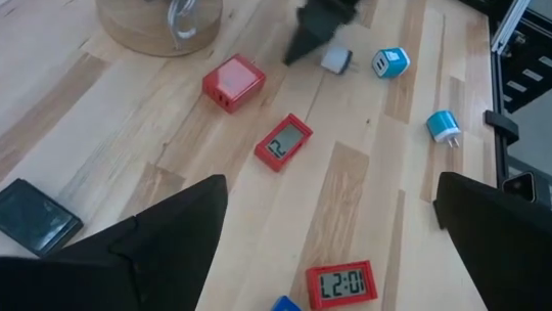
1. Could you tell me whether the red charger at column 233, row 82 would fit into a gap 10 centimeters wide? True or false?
true
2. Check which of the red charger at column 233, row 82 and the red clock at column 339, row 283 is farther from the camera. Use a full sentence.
As for the red charger at column 233, row 82 and the red clock at column 339, row 283, the farther away is the red charger.
